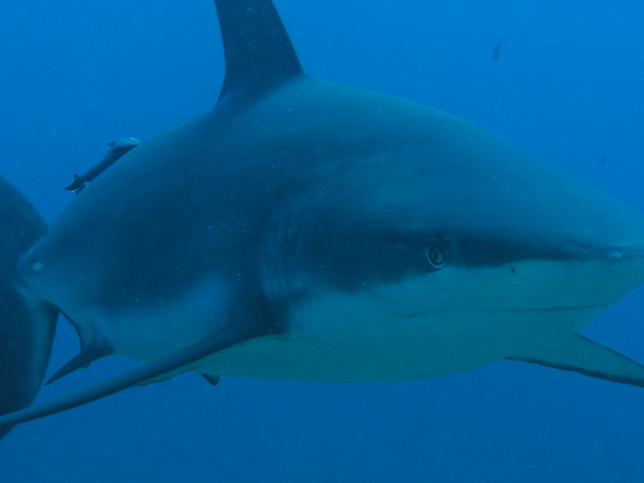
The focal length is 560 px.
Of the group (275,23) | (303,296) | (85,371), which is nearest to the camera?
(303,296)

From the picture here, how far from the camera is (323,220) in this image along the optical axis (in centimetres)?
205

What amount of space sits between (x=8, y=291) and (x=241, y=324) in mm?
1836

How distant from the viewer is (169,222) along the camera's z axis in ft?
8.29

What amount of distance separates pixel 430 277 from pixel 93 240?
72.5 inches

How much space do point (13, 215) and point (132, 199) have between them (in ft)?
3.28

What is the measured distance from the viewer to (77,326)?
10.4 feet

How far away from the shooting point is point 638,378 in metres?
2.84

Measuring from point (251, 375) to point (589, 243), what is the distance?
1686 millimetres

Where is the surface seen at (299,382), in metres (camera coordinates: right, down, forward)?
(-1.48, 9.02, 35.27)

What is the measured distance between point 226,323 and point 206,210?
0.53 meters

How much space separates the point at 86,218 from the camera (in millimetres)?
2892

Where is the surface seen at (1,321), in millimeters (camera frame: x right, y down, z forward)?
(-1845, 459, 3062)

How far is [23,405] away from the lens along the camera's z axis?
9.68 ft

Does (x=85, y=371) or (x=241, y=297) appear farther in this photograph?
(x=85, y=371)

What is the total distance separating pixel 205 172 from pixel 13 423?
130 cm

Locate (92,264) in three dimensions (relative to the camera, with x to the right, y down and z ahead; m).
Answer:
(-1.18, 0.12, 2.77)

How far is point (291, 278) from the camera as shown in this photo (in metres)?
2.08

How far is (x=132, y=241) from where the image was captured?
2622 mm

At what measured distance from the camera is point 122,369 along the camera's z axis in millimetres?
36831

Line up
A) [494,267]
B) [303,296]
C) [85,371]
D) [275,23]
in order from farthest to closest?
[85,371] → [275,23] → [303,296] → [494,267]

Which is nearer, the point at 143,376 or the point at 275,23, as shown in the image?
the point at 143,376

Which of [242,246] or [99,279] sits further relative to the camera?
[99,279]
